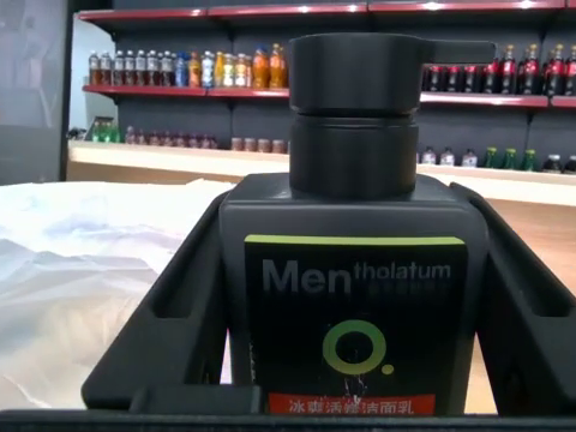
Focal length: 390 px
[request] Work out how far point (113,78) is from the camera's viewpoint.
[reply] 79.3 in
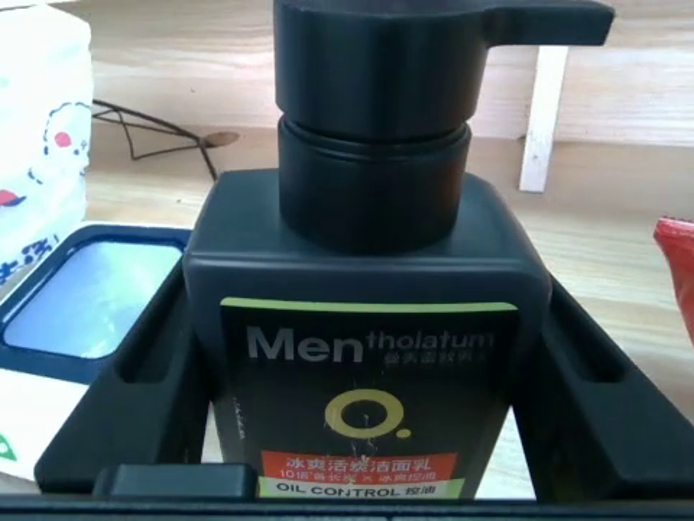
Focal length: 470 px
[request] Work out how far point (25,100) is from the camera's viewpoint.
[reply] 11.8 in
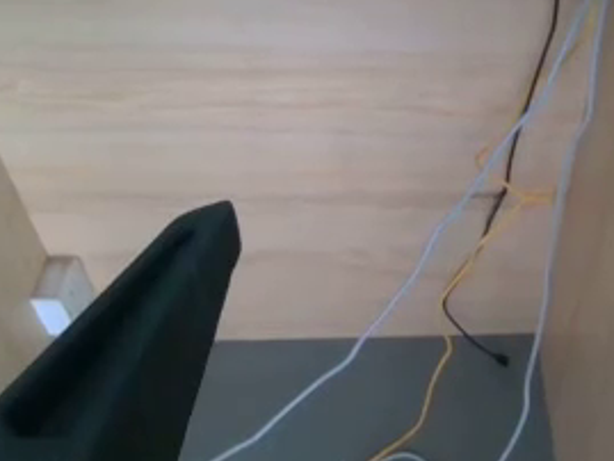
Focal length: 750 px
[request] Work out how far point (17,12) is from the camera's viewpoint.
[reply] 34.9 in
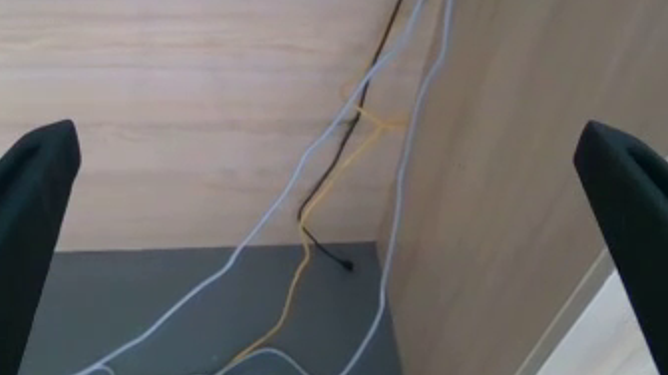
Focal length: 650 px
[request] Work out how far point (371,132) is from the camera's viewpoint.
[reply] 40.9 in
